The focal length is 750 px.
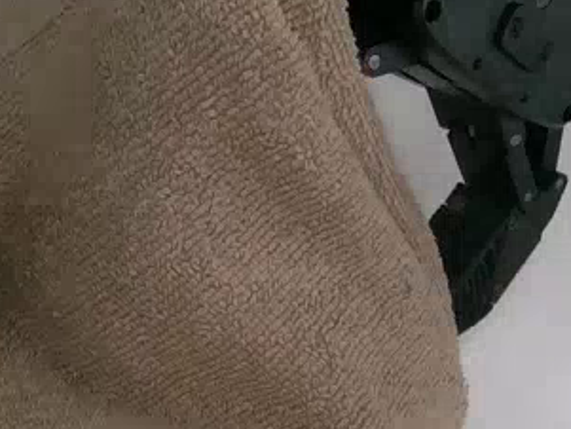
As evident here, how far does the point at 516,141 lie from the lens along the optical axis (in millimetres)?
241

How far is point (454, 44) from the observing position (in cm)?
19.0

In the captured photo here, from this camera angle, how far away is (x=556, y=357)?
32.2 cm

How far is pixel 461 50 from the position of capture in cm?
19.2

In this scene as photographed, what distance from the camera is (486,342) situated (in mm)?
303

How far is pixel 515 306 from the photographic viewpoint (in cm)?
31.5
